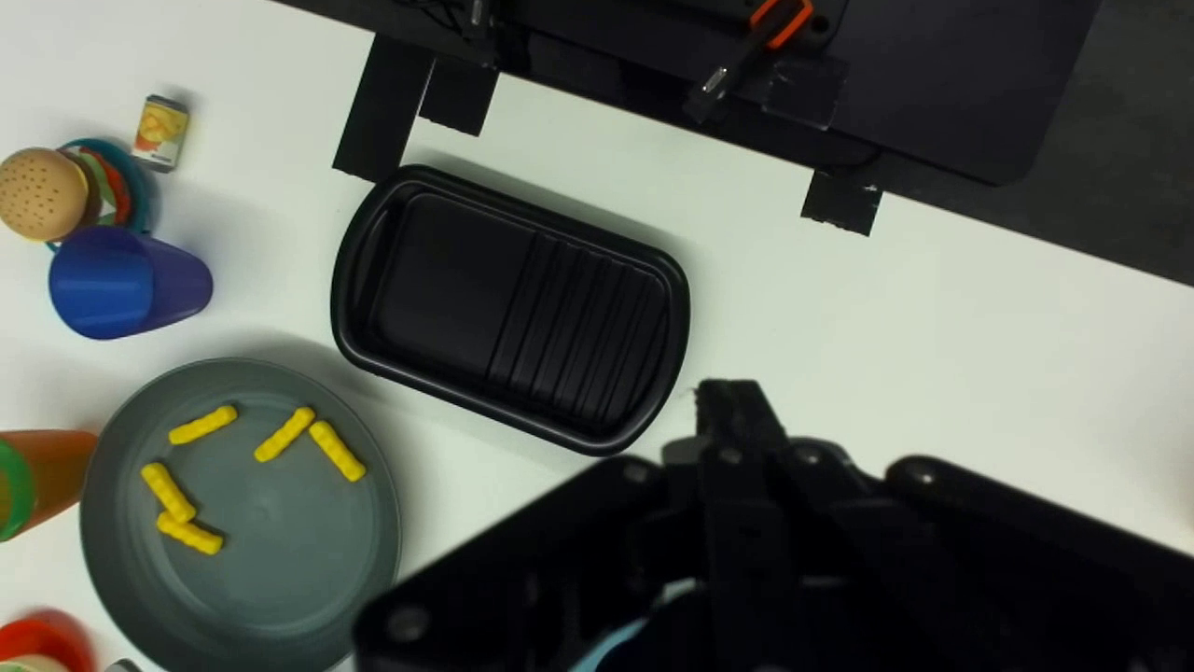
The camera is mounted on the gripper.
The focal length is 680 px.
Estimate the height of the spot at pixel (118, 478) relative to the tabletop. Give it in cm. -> 2.5 cm
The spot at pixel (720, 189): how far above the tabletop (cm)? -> 0.0 cm
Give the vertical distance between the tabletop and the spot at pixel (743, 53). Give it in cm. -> 2.5 cm
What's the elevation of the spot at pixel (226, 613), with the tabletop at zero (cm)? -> 1.7 cm
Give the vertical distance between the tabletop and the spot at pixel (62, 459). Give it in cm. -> 5.0 cm
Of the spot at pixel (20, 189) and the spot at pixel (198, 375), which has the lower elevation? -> the spot at pixel (198, 375)
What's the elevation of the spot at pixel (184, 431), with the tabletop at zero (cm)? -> 1.9 cm
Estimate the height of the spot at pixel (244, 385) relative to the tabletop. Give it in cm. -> 1.6 cm
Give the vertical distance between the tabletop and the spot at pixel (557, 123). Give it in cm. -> 0.0 cm
